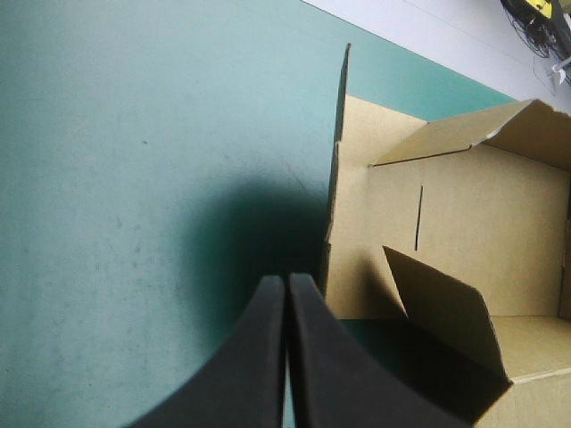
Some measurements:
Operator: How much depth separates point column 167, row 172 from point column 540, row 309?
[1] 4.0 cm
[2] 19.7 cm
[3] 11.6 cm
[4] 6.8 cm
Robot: [4]
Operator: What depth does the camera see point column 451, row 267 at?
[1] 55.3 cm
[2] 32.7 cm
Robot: [2]
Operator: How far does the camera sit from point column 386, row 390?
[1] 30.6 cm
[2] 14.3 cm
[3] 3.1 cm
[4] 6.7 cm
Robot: [4]
